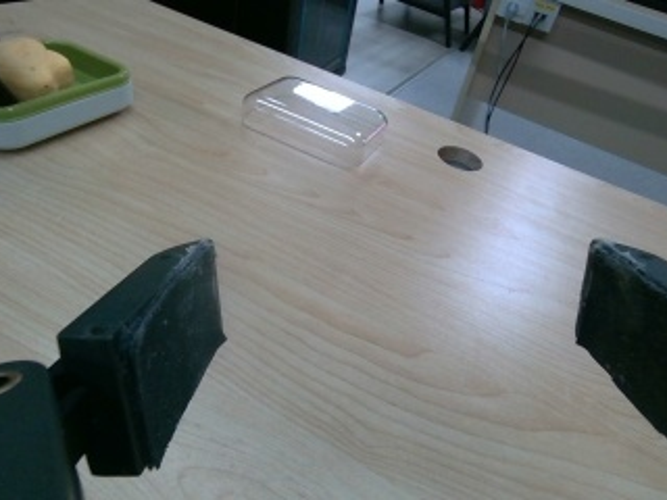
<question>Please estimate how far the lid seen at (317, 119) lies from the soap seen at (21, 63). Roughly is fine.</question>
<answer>approximately 9 inches</answer>
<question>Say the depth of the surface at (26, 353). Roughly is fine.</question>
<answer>approximately 9 inches</answer>
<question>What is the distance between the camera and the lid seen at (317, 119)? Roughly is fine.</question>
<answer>approximately 17 inches</answer>
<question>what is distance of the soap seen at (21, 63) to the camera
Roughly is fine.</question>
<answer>approximately 14 inches</answer>
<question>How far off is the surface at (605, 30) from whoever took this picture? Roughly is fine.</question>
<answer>approximately 45 inches</answer>
